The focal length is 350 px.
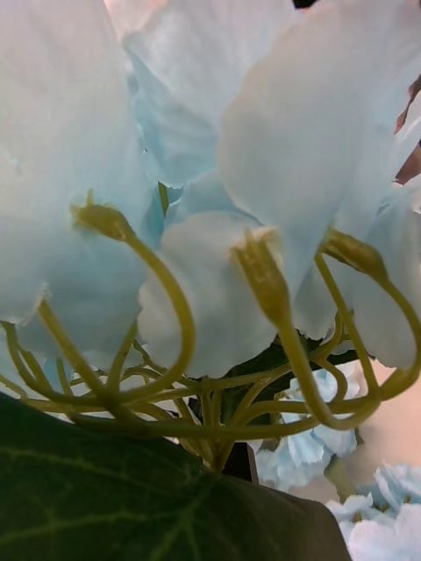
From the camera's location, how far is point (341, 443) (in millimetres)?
366

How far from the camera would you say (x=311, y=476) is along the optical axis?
0.366m

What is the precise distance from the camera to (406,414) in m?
0.349

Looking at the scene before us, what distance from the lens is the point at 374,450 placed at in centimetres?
34.4

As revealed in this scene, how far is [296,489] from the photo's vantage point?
1.207 ft

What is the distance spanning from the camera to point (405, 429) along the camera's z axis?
33.9cm

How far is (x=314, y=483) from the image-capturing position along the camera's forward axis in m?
0.360
